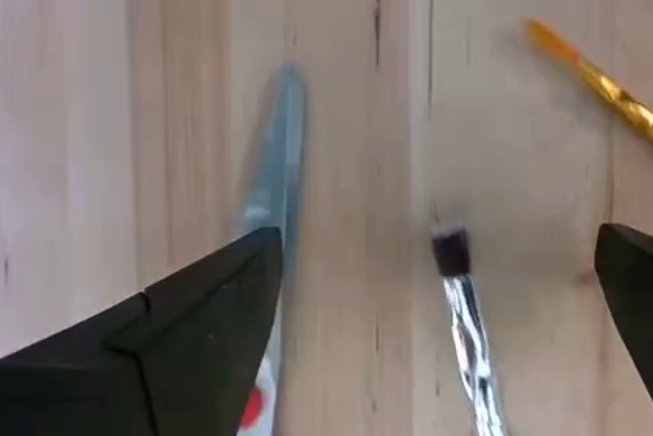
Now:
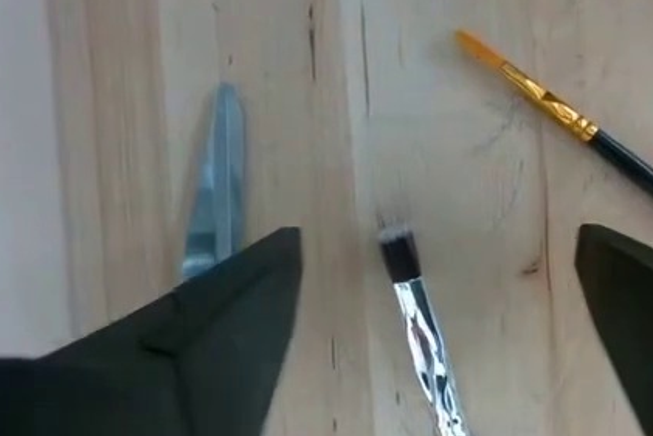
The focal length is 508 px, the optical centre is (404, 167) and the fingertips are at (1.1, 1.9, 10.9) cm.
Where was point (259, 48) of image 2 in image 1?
[324, 30]
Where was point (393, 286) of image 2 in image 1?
[442, 280]
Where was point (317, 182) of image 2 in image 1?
[373, 170]
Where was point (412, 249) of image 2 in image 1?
[464, 246]
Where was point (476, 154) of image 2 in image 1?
[540, 151]
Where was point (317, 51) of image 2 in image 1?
[381, 37]
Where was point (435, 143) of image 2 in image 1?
[497, 138]
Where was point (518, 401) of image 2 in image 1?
[562, 409]
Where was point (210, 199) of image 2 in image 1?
[268, 177]
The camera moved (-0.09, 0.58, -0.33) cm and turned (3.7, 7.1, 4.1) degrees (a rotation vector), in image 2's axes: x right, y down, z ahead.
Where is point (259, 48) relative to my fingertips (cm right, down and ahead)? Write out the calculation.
In image 1: (324, 30)
Lens distortion: small
Without the rotation = (324, 30) rotated by (-3.7, -7.1, -4.1) degrees = (251, 70)
Shift in y = 70 − 48 = 22 px
Pixels from centre = 70 − 167 = -97 px
Depth = (focal length × move down − pixels from centre × move ahead) / shift = (508 × 0.58 − (-97) × (-0.33)) / 22 = (294.64 − 32.01) / 22 = 262.63 / 22 = 11.9 cm
Right of the camera = (x − centre x) × depth / focal length = (259 − 404) × 11.9 / 508 = -3.4 cm
Down from the camera = (y − centre y) × depth / focal length = (48 − 167) × 11.9 / 508 = -2.8 cm
Offset = (right, down, depth) − fingertips = (-3.4, -2.8, 11.9) − (1.1, 1.9, 10.9) = (-4.5, -4.7, 1.0) cm
If I closed now, would that point be between the fingertips? no
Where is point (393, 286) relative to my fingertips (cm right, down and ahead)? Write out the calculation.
In image 1: (442, 280)
Lens distortion: small
Without the rotation = (442, 280) rotated by (-3.7, -7.1, -4.1) degrees = (388, 314)
Shift in y = 314 − 286 = 28 px
Pixels from centre = 314 − 167 = 147 px
Depth = (focal length × move down − pixels from centre × move ahead) / shift = (508 × 0.58 − 147 × (-0.33)) / 28 = (294.64 − (-48.51)) / 28 = 343.15 / 28 = 12.3 cm
Right of the camera = (x − centre x) × depth / focal length = (393 − 404) × 12.3 / 508 = -0.3 cm
Down from the camera = (y − centre y) × depth / focal length = (286 − 167) × 12.3 / 508 = 2.9 cm
Offset = (right, down, depth) − fingertips = (-0.3, 2.9, 12.3) − (1.1, 1.9, 10.9) = (-1.4, 1.0, 1.4) cm
If I closed now, would that point be between the fingertips? maybe
